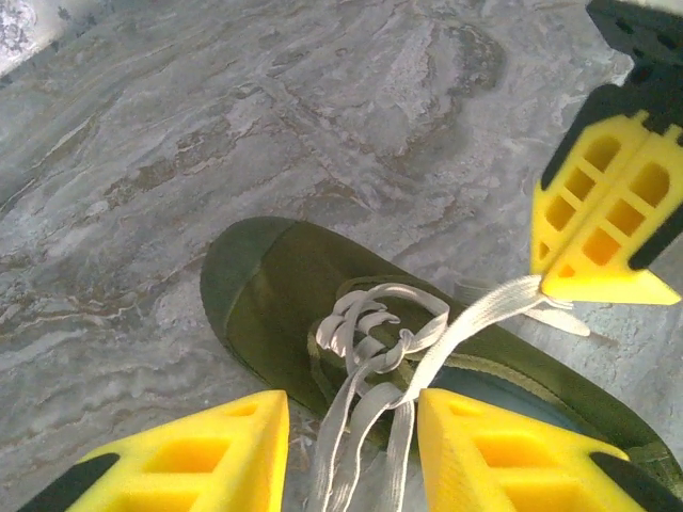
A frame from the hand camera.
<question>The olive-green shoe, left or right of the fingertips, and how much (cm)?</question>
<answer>Probably 4.4 cm to the left.</answer>
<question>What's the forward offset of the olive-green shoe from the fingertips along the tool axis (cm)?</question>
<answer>14.7 cm or so.</answer>
